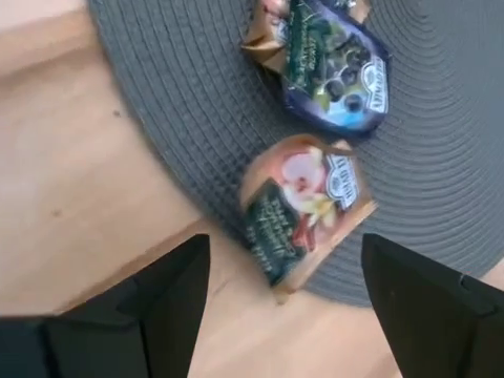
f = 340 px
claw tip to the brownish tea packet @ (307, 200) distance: 1.6 in
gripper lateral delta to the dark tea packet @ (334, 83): Right: 1.1 in
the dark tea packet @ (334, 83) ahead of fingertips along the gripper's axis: 3.0 in
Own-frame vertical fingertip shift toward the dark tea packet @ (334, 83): Up
